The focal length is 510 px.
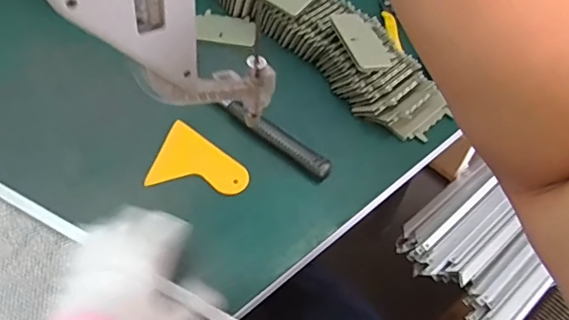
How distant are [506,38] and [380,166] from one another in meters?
0.324

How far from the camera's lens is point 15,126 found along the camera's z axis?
0.570 m

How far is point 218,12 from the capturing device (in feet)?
2.218

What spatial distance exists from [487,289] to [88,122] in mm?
508

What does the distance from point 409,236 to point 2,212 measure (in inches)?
18.41

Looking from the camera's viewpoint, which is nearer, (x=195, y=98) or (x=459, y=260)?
(x=195, y=98)

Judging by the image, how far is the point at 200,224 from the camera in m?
0.486

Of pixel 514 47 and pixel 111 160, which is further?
pixel 111 160

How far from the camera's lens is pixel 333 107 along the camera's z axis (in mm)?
583

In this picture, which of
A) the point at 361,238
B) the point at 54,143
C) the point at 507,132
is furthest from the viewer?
the point at 361,238

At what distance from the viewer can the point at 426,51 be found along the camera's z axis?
25.8 cm

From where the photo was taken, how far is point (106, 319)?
0.350 meters

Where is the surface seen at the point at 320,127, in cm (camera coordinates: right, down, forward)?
(4.0, -3.6, 56.1)

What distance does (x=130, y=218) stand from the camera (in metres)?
0.449

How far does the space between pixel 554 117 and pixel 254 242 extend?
1.000ft

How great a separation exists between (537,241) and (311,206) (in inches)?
10.03

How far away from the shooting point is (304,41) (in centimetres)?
59.6

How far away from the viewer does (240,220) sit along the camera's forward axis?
49.7cm

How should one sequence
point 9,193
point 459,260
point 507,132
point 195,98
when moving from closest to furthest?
point 507,132, point 195,98, point 9,193, point 459,260

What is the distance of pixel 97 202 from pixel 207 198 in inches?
4.22

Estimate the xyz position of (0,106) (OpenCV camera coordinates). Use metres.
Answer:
(-0.323, -0.061, 0.577)

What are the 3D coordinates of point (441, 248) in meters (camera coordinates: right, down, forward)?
(0.195, 0.110, 0.630)

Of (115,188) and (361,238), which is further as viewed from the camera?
(361,238)
